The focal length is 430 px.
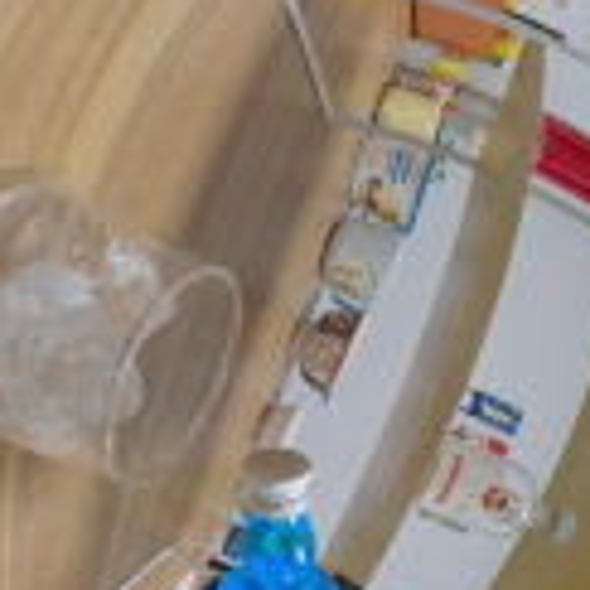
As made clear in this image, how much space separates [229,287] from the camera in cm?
11.7

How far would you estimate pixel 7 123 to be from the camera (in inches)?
3.93

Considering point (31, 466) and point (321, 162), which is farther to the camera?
point (321, 162)

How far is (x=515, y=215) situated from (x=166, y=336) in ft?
0.48

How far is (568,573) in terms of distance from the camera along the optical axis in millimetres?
203

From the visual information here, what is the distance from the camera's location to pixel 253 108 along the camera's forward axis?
252 millimetres

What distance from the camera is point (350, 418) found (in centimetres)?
195.1

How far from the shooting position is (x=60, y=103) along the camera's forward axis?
0.386 ft

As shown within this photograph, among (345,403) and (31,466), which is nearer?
(31,466)

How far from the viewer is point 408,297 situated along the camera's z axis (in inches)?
77.55

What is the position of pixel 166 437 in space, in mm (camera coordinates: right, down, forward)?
(-40, 43, 121)

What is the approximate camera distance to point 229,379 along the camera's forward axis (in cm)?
39.3

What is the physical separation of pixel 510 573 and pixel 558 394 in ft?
6.10

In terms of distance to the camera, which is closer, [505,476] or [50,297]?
[50,297]

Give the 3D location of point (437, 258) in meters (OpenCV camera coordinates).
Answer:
(0.684, -0.195, 1.963)

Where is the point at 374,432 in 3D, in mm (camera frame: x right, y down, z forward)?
(390, 646, 1920)

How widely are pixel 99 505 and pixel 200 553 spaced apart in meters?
0.41

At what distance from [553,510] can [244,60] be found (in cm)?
29.7

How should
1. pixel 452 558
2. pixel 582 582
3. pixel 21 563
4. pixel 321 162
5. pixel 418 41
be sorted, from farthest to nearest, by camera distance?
1. pixel 452 558
2. pixel 418 41
3. pixel 321 162
4. pixel 582 582
5. pixel 21 563

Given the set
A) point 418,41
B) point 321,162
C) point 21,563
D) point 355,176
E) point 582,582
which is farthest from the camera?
point 418,41

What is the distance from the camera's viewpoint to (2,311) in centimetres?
8.1

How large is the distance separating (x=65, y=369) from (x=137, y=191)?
0.12m

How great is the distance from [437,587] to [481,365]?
1191mm
